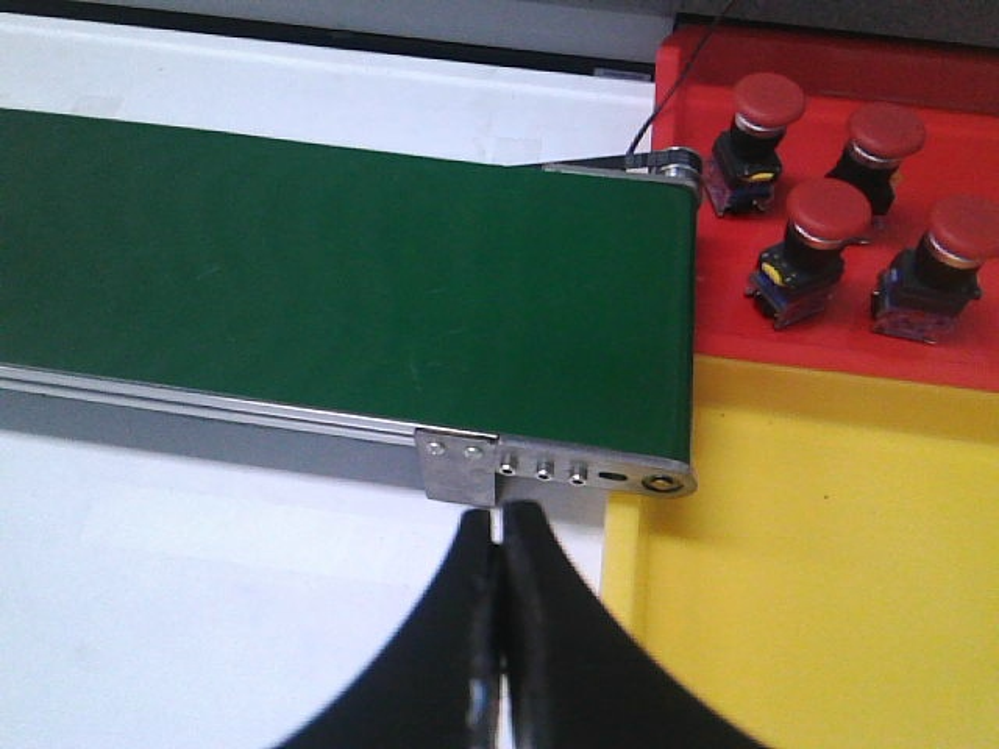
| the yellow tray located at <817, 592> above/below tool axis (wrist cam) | 0.144 meters down. |
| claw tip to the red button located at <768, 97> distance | 0.355 meters. |
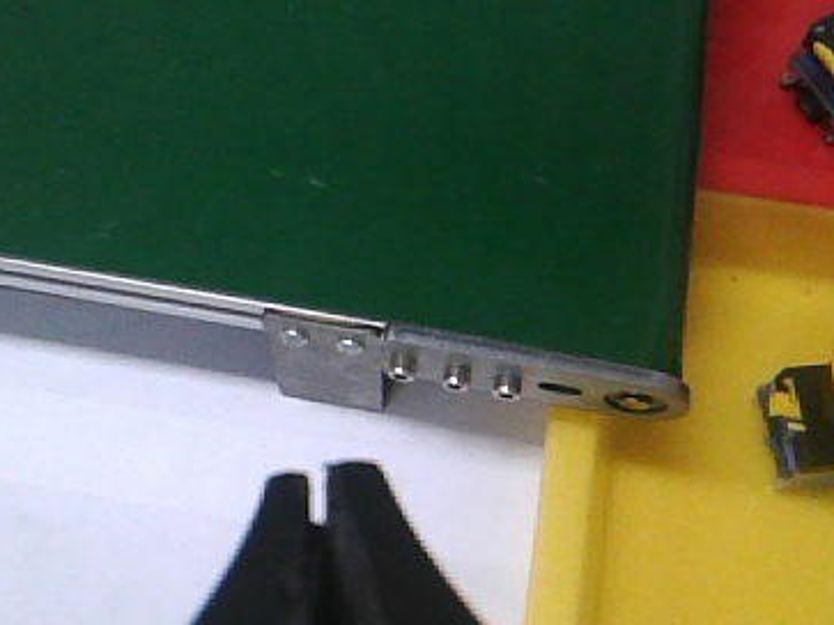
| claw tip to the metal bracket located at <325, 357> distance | 0.207 meters. |
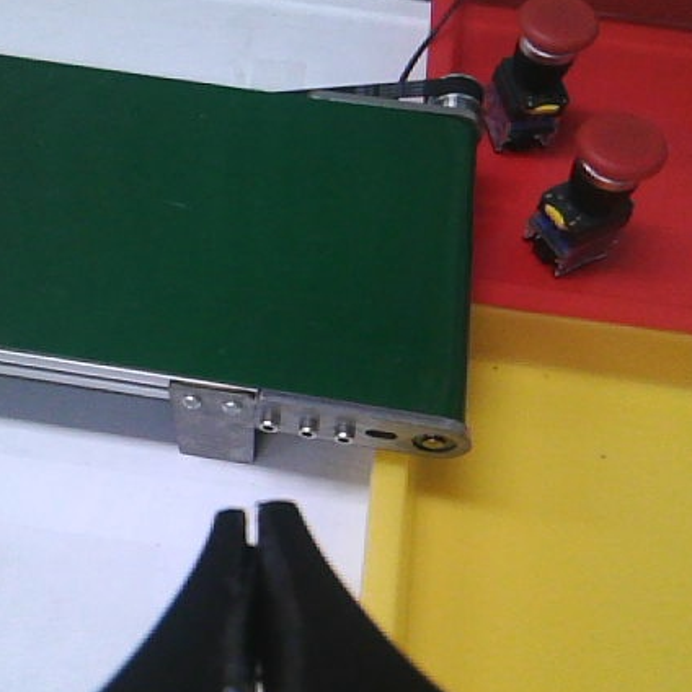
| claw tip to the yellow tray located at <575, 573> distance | 0.264 meters. |
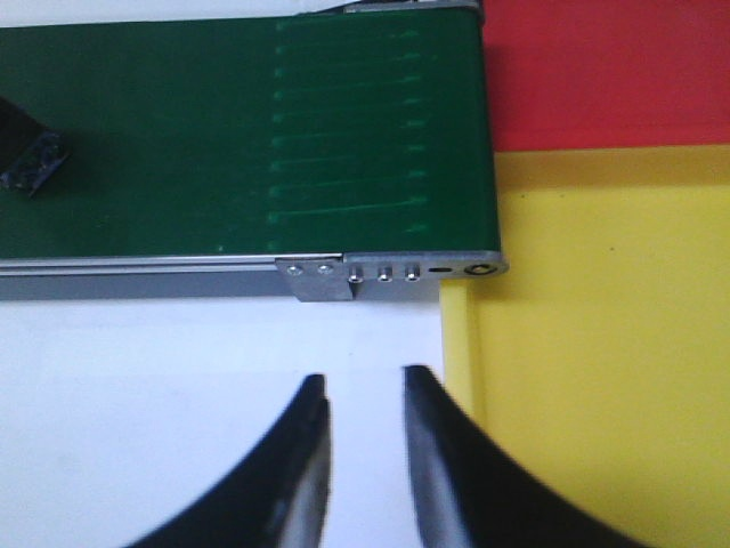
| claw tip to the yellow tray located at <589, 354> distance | 0.235 meters. |
